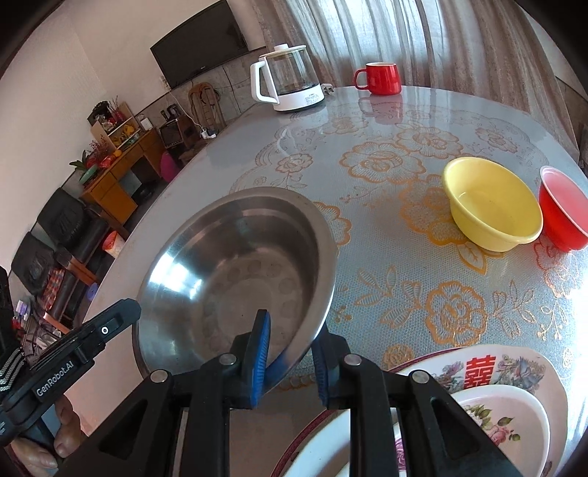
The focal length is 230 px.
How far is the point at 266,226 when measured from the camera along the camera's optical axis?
0.179m

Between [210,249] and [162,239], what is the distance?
0.498 ft

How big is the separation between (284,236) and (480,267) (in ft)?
0.566

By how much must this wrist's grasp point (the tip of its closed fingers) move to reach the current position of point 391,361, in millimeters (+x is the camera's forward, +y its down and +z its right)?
(2, 35, 69)

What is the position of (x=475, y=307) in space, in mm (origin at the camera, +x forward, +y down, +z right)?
(129, 40, 145)

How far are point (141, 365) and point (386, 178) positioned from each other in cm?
30.1

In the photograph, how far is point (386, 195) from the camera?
0.223 m

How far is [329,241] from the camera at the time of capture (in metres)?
0.123

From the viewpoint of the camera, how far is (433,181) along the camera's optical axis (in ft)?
0.708

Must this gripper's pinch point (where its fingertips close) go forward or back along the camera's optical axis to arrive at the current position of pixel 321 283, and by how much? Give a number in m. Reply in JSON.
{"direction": "back", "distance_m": 0.018}

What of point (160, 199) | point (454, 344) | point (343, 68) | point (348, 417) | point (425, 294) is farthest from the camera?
point (343, 68)

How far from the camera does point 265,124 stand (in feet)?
1.512

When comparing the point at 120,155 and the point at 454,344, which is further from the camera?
the point at 120,155

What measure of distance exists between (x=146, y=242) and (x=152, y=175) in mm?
2795

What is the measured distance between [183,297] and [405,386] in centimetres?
18.7

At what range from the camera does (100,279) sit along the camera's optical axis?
1.718 m

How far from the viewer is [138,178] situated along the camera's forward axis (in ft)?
8.192

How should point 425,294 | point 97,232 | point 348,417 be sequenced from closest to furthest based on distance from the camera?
point 348,417
point 425,294
point 97,232

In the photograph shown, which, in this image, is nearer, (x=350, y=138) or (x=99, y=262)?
(x=350, y=138)

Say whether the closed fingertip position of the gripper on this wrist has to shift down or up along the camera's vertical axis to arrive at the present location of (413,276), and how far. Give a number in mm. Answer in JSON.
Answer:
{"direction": "up", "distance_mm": 20}

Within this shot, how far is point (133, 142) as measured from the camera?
78.51 inches

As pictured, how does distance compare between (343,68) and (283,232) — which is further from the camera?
(343,68)

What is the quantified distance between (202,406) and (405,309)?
0.487 feet

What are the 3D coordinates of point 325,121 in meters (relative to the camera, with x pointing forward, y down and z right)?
(0.382, -0.264, 0.071)

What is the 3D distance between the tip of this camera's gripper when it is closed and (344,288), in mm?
65

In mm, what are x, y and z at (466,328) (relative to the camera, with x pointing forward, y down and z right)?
(123, 53, 131)

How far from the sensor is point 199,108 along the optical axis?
1741 millimetres
